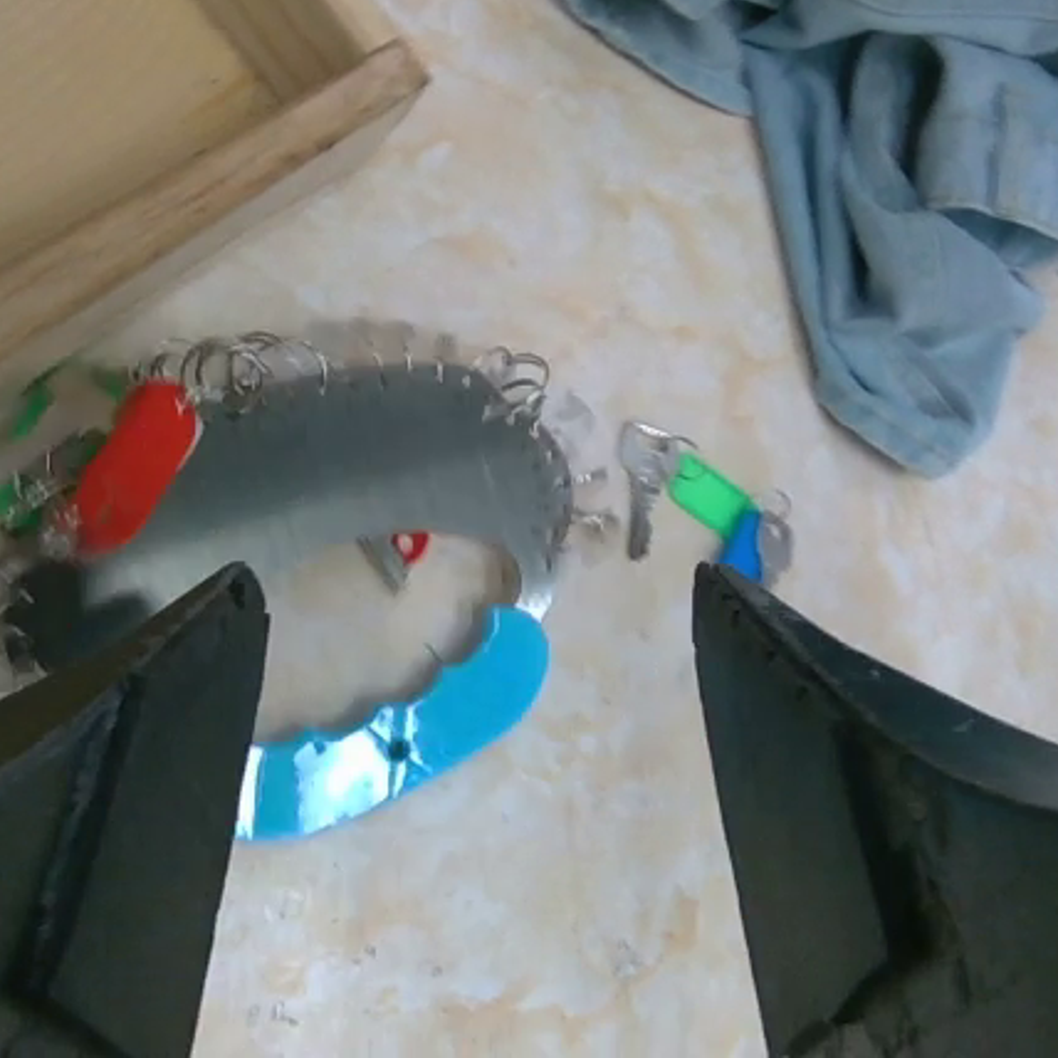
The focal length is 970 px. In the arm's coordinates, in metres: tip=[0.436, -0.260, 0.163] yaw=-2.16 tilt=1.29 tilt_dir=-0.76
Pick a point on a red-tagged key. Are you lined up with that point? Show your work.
Red-tagged key: pixel (147, 451)
Where the gripper would land, going straight down: (229, 697)
Error right in the picture: about -0.034 m
Error up in the picture: about 0.058 m
Picture right, in the arm's axes = (cos(yaw), sin(yaw)) = (cos(-2.16), sin(-2.16)) = (-0.556, -0.831)
Picture up, in the arm's axes = (-sin(yaw), cos(yaw)) = (0.831, -0.556)
Move = error right * picture right + error up * picture up = -0.034 * (-0.556, -0.831) + 0.058 * (0.831, -0.556) = (0.067, -0.004) m
New position = tip + move = (0.436, -0.260) + (0.067, -0.004) = (0.503, -0.264) m
Distance to move = sqrt(0.067^2 + (-0.004)^2) = 0.067 m
Lined up (within 0.02 m)? 0.067 >= 0.02, so no
